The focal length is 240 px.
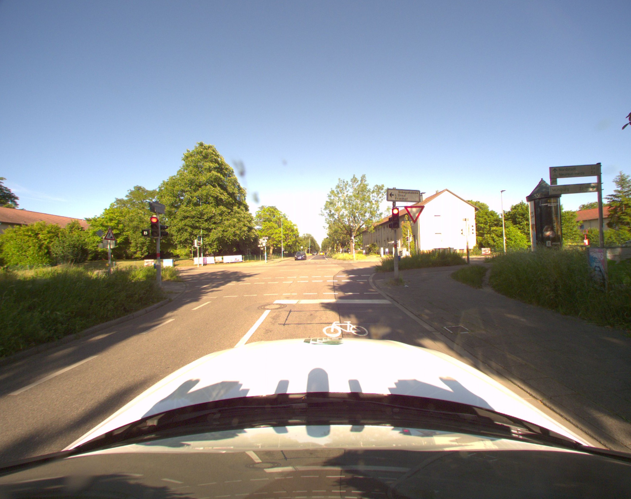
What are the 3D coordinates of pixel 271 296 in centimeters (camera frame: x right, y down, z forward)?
(-158, 156, 773)

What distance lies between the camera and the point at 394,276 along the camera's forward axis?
11.6 metres

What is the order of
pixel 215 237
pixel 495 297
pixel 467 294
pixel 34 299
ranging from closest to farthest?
1. pixel 34 299
2. pixel 495 297
3. pixel 467 294
4. pixel 215 237

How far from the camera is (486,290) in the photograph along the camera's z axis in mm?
7277

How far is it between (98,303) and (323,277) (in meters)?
9.00

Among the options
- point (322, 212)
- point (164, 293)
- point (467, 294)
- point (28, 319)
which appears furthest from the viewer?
point (322, 212)

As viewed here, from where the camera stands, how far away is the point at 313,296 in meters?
7.66

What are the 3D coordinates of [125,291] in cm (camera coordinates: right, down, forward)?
(-546, 120, 664)

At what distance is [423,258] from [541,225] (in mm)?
8555

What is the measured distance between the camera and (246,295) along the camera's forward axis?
8186 millimetres

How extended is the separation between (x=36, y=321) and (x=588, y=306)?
9.96 m

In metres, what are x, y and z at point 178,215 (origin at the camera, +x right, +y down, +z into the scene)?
(-17.08, -3.84, 28.54)

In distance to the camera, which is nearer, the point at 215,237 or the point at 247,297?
the point at 247,297

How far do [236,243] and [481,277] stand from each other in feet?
92.7

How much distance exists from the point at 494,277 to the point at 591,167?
11.8ft

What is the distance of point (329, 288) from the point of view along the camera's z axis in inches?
356

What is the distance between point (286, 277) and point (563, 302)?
10765mm

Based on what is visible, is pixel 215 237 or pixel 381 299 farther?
pixel 215 237

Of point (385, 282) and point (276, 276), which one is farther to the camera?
point (276, 276)

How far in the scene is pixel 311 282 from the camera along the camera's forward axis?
10972 millimetres

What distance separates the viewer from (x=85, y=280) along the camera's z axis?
6.02 m

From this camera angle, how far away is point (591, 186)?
5.20 meters

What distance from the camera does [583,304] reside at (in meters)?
4.60
